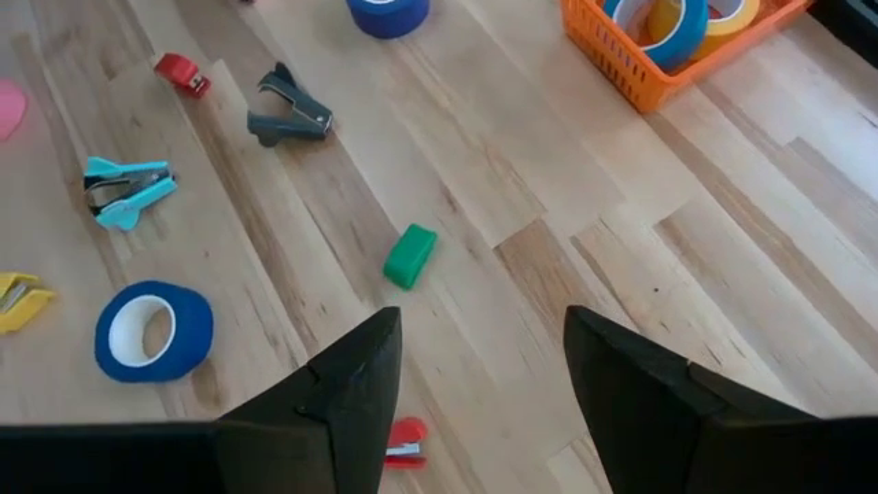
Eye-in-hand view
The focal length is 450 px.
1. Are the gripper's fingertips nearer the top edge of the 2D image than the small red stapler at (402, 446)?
Yes.
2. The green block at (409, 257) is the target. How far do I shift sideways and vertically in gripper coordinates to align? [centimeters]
Move the gripper 3.4 centimeters left and 4.4 centimeters down.
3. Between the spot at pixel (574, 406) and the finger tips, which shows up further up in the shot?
In the shot, the finger tips appear further up.
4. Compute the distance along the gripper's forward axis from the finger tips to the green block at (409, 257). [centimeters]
15.4 centimeters.
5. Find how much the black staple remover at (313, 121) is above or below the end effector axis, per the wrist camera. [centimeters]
Shift 3.0 centimeters up to line up.
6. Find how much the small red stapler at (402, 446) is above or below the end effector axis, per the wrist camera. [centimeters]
Offset is 13.6 centimeters down.
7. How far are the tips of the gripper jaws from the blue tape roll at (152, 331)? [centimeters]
roughly 27.9 centimeters
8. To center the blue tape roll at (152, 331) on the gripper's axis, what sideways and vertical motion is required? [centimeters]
It's 20.7 centimeters left and 9.9 centimeters down.
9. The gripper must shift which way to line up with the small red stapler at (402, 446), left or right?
The answer is left.
